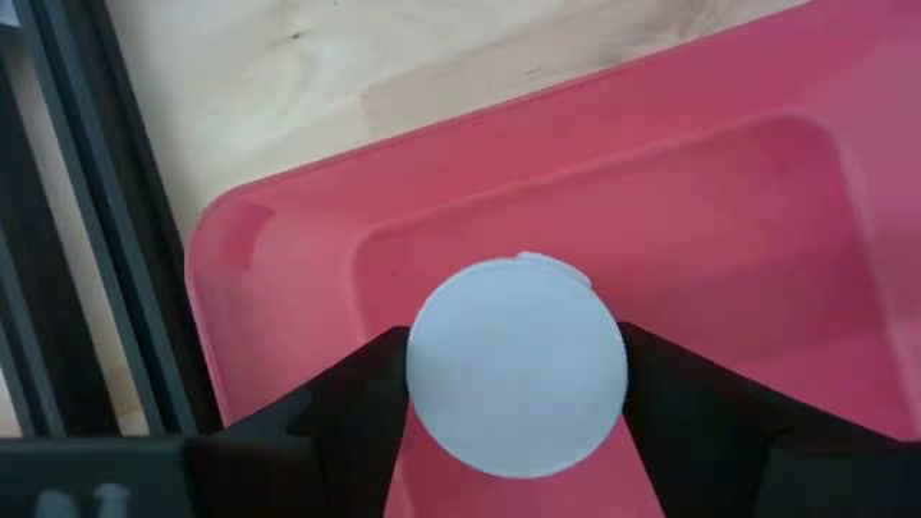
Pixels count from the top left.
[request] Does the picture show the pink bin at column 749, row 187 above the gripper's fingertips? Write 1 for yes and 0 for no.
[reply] 1
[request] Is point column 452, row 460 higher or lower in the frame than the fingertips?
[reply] Lower
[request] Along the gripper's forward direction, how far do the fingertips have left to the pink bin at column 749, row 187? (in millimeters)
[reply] 54 millimeters
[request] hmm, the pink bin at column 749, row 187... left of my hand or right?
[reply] Right
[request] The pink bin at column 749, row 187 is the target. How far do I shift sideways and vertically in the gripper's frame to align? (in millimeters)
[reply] Right: 82 millimeters, up: 27 millimeters
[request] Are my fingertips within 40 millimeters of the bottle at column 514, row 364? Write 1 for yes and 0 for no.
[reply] 1
